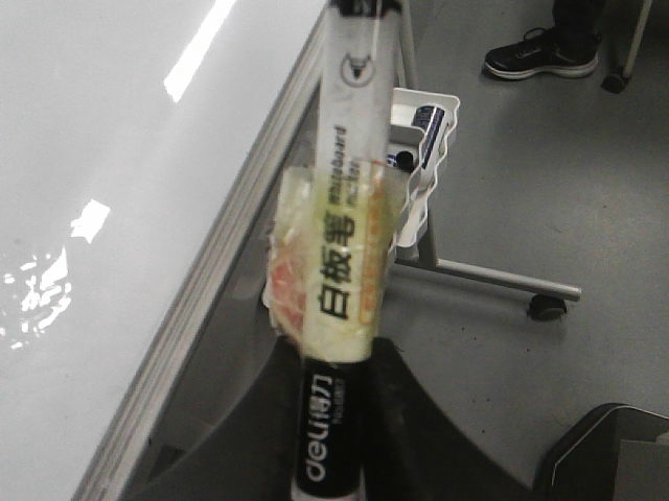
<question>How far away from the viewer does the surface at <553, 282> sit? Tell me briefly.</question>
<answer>Estimated at 109.0 centimeters.</answer>
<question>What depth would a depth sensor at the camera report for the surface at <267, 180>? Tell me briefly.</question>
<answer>27.8 centimeters or so.</answer>
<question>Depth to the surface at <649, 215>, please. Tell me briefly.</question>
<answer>Depth: 116.8 centimeters.</answer>
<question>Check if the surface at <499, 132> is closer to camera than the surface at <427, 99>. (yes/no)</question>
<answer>no</answer>
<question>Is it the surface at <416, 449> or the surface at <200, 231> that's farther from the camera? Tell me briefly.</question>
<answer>The surface at <200, 231> lies farther out.</answer>
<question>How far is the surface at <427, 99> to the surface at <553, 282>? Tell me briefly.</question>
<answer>About 66.8 centimeters, straight-line.</answer>
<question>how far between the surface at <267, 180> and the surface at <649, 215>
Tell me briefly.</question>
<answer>Around 116.0 centimeters.</answer>
